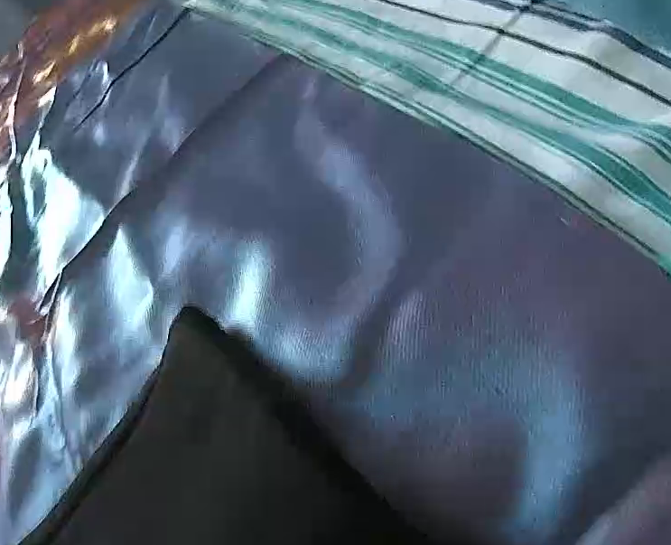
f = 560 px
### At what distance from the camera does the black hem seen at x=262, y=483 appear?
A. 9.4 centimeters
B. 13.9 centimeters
B.

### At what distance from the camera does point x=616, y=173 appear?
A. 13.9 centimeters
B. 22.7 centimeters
A.

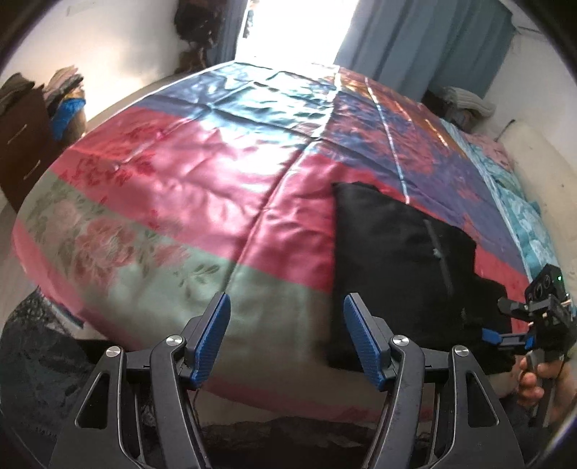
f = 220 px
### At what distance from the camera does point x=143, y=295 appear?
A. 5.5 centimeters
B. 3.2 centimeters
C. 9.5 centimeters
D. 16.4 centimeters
D.

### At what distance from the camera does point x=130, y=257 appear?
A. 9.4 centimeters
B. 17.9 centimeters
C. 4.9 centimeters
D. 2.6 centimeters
B.

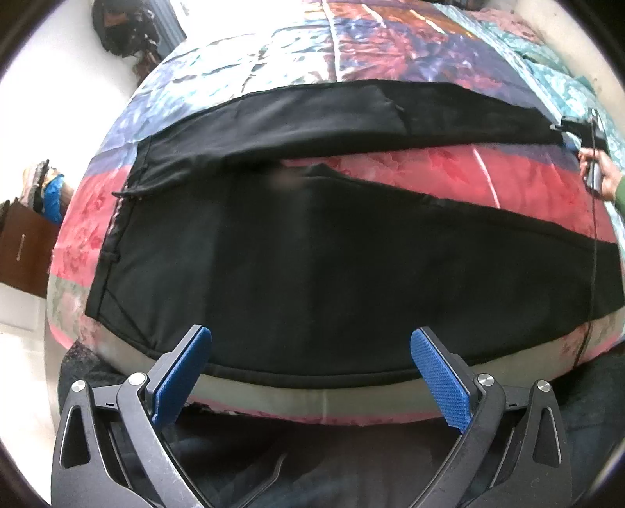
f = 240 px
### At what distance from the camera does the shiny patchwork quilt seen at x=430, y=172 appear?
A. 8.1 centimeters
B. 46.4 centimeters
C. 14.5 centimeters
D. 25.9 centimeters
D.

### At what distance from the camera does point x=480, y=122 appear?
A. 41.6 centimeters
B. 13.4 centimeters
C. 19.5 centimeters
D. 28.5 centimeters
D.

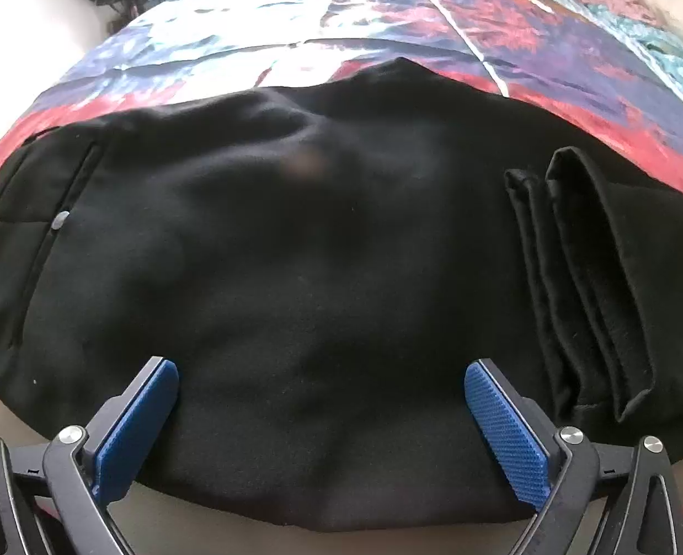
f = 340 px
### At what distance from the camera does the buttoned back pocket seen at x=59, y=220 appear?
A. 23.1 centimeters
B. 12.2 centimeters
B.

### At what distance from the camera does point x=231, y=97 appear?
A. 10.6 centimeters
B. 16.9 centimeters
B.

